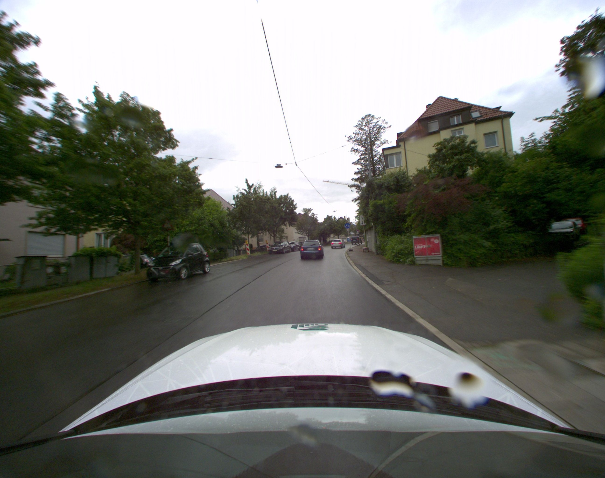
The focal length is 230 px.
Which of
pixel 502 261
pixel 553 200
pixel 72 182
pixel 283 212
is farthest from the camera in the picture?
pixel 283 212

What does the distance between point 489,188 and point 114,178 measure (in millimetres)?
16347

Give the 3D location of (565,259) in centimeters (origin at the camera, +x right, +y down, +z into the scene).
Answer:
(449, 38, 393)

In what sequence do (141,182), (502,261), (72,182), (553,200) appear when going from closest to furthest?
(72,182) → (141,182) → (502,261) → (553,200)

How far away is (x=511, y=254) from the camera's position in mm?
11444

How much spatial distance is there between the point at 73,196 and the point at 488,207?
17.4 meters

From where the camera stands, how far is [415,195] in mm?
10843

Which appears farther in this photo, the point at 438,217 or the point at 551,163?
the point at 551,163

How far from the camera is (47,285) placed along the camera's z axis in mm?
9889

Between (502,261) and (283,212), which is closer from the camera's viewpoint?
(502,261)

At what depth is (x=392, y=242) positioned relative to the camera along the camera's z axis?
11.9 meters

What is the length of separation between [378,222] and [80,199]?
15118mm

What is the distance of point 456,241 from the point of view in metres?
9.85

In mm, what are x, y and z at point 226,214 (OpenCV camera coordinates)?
(-8596, -2470, 24240)

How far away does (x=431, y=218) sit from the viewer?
1011 cm

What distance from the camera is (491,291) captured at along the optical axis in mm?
5595

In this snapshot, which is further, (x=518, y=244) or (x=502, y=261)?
(x=518, y=244)

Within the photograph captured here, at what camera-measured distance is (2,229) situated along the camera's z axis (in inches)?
478

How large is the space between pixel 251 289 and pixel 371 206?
10231 millimetres

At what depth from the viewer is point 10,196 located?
22.0ft

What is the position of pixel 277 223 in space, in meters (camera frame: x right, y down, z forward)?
(-4.12, -1.93, 31.48)

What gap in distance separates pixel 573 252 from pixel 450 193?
5955 millimetres

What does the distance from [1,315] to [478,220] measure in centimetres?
1661
